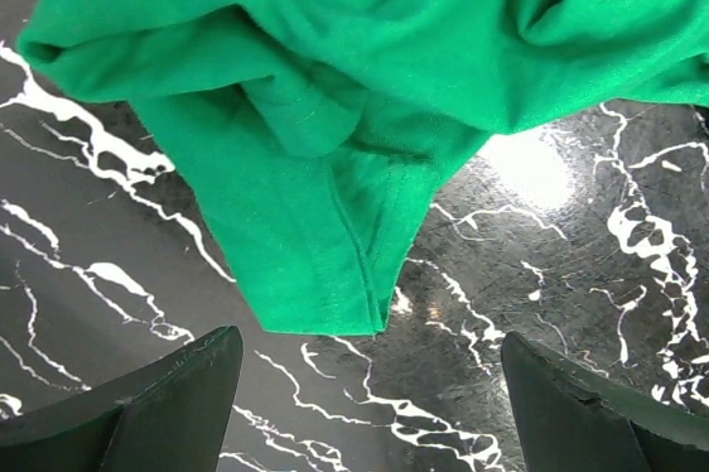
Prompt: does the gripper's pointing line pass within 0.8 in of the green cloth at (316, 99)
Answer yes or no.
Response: no

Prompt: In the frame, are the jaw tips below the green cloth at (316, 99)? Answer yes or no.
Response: yes

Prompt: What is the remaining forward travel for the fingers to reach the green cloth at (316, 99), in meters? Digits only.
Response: 0.052

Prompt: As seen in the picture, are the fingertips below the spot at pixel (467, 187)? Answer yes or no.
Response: yes

